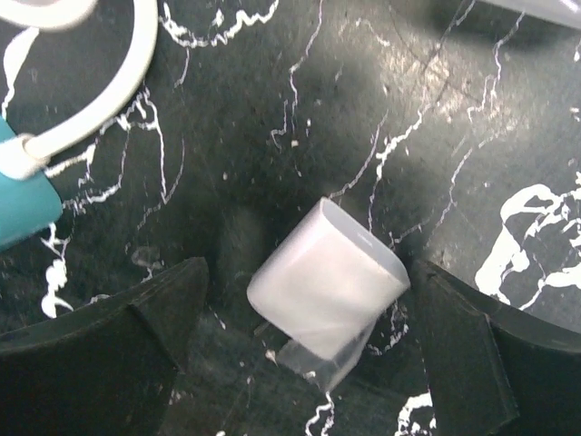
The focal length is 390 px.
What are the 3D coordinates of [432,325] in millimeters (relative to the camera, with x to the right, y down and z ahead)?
(44, 34, 119)

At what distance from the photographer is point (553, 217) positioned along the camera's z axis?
14.3 cm

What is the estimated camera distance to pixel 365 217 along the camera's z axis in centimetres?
15.1

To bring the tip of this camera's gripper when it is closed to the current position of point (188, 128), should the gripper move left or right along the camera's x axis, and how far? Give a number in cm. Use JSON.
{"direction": "left", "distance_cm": 4.3}

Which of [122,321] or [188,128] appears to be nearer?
[122,321]

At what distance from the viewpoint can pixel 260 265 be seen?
0.163 metres

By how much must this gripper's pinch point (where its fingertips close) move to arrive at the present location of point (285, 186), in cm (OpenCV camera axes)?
(-0.8, -3.1, 0.2)

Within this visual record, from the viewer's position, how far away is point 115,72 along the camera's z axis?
14.5 centimetres

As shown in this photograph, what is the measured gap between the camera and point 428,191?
14.5 centimetres

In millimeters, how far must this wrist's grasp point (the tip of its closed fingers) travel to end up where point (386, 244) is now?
34

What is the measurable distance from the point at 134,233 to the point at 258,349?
72 mm

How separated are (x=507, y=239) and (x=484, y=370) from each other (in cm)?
8.4

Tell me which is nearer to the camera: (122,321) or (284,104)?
(122,321)

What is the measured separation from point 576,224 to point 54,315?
222mm

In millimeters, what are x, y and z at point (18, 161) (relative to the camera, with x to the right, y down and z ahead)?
(-93, -20, 144)

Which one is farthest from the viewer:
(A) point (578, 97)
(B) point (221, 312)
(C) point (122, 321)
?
(B) point (221, 312)

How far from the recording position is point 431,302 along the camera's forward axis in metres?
0.120

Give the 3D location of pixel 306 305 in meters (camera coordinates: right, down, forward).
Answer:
(0.006, 0.030, 0.137)

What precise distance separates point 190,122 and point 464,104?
3.90 inches

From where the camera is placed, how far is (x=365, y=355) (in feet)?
0.562

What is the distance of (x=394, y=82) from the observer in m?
0.135

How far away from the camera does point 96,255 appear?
17.0 centimetres

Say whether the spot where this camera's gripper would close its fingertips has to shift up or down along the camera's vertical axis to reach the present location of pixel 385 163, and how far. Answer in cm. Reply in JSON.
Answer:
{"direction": "up", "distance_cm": 3.9}

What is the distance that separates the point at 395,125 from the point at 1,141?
14.2 cm

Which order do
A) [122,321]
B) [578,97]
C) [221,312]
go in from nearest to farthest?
1. [122,321]
2. [578,97]
3. [221,312]

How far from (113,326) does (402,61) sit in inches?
4.65
